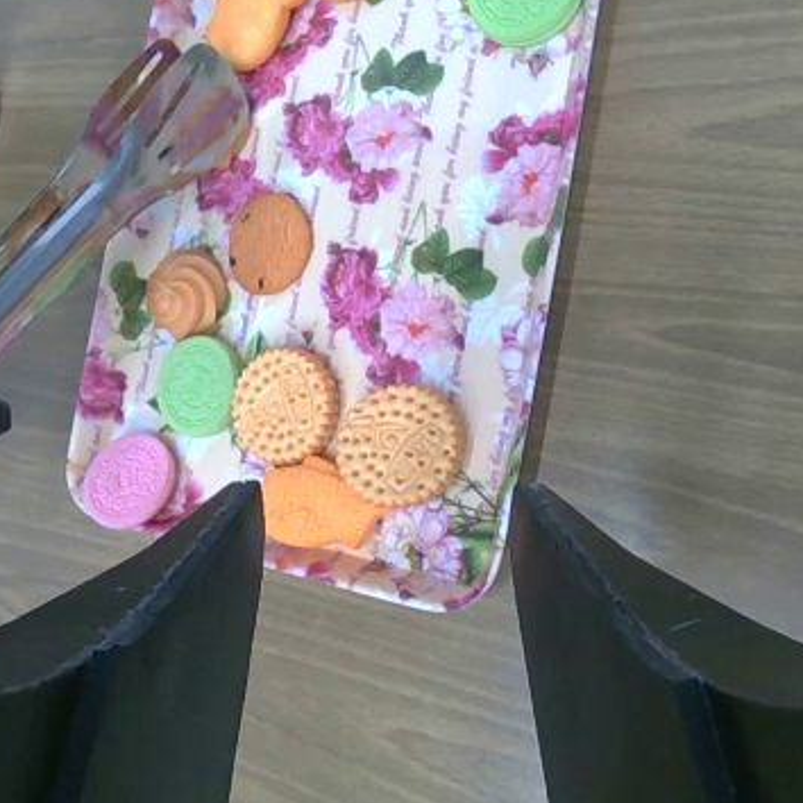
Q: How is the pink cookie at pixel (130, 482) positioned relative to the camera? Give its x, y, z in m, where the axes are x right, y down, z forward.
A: (-0.111, 0.030, 0.387)
